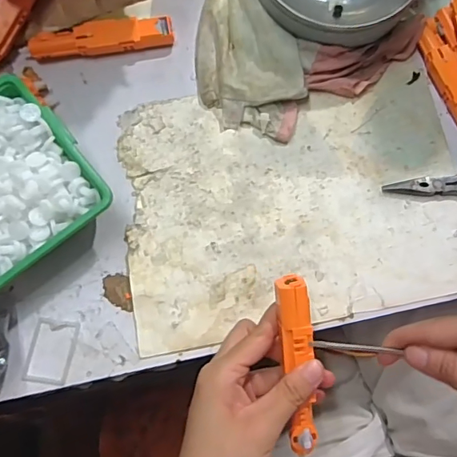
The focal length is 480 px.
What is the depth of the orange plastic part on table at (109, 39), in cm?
42.0
